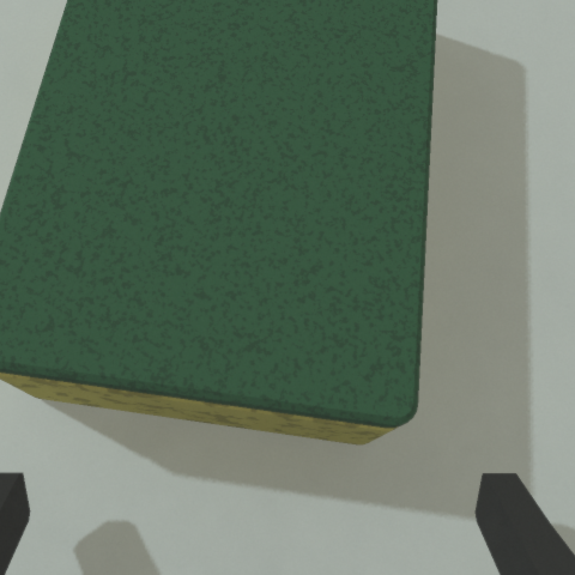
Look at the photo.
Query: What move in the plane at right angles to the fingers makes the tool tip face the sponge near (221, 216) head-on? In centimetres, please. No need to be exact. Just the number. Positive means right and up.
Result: -1, +4
